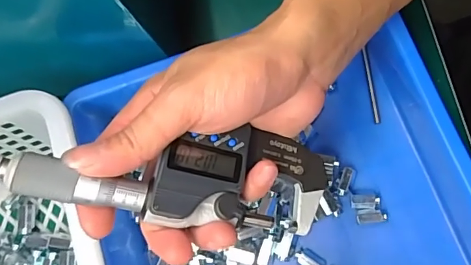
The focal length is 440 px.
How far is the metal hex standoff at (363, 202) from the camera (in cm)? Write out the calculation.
Edges: (351, 201), (380, 201)
Actual span ~ 2.2 cm
Span in pixels = 380 - 351 = 29 px
Distance = focal length * actual span / span in pixels = 440 * 2.2 / 29 = 33.4 cm
